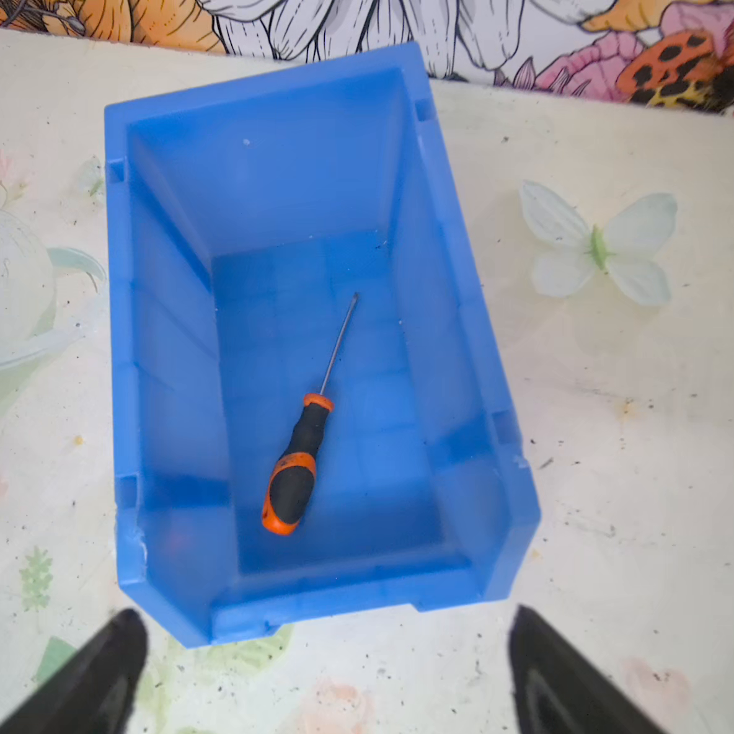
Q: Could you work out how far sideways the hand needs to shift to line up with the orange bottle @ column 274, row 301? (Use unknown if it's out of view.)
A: unknown
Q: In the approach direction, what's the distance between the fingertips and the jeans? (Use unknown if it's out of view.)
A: unknown
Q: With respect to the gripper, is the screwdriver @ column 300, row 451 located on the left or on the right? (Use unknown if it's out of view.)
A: left
